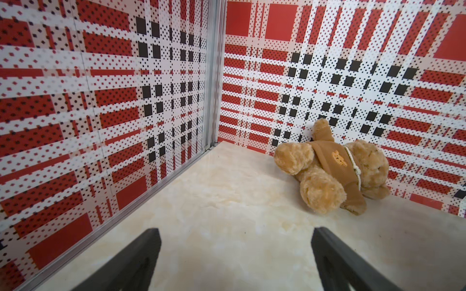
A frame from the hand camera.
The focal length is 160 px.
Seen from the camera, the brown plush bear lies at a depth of 34.4 centimetres.
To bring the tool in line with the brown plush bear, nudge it right.
